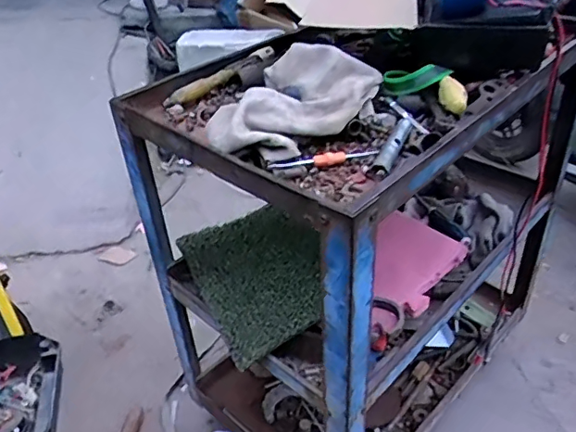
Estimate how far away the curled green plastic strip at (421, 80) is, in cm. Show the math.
Edges: (381, 85), (452, 73)
Actual size ~ 9.6 cm
Apparent size = sqrt((452 - 381)**2 + (85 - 73)**2) = 72 px
Focal length ~ 530 px
Depth = focal length * actual size / apparent size = 530 * 9.6 / 72 = 70.7 cm
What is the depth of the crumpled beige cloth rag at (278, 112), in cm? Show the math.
Edges: (224, 153), (342, 50)
Actual size ~ 18.8 cm
Apparent size = sqrt((342 - 224)**2 + (153 - 50)**2) = 157 px
Depth = focal length * actual size / apparent size = 530 * 18.8 / 157 = 63.5 cm
